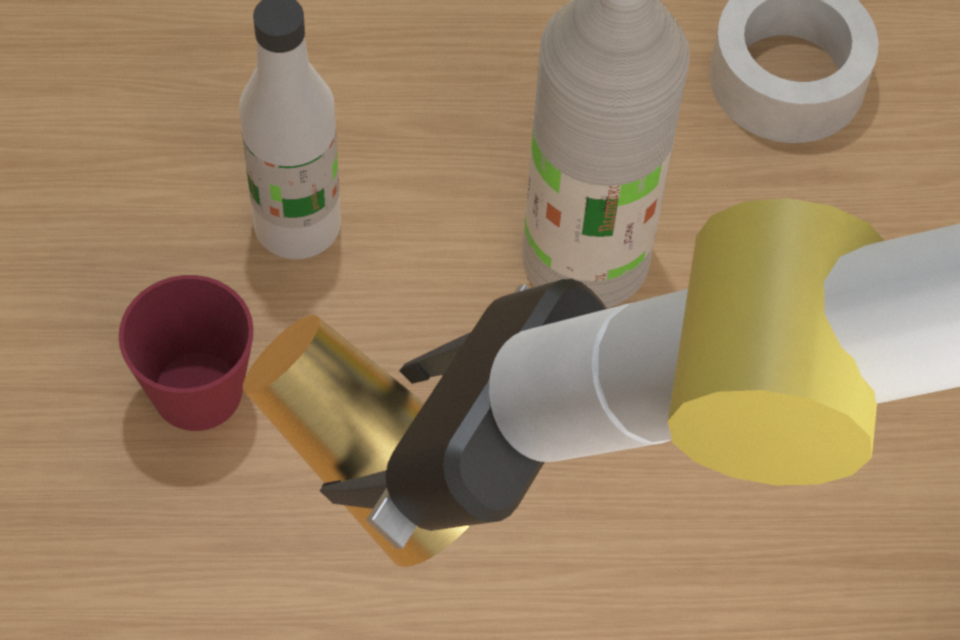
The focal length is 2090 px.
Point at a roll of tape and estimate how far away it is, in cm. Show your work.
Position in the image: (783, 98)
Opposite edges: (710, 71), (871, 71)
Size in the image = 871 - 710 = 161 px
Real size ≈ 11.2 cm
Depth = focal length · real size / size in the image = 2090 · 11.2 / 161 = 145.4 cm
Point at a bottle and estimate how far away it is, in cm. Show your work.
Position in the image: (289, 139)
Opposite edges: (242, 132), (335, 125)
Size in the image = √((335 - 242)² + (132 - 125)²) = 93 px
Real size ≈ 5.8 cm
Depth = focal length · real size / size in the image = 2090 · 5.8 / 93 = 130.3 cm
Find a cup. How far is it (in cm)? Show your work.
Position in the image: (189, 349)
Opposite edges: (153, 284), (236, 408)
Size in the image = √((236 - 153)² + (408 - 284)²) = 149 px
Real size ≈ 9.6 cm
Depth = focal length · real size / size in the image = 2090 · 9.6 / 149 = 134.7 cm
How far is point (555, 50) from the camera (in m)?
1.207
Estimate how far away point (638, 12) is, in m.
1.169
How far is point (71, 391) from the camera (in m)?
1.365
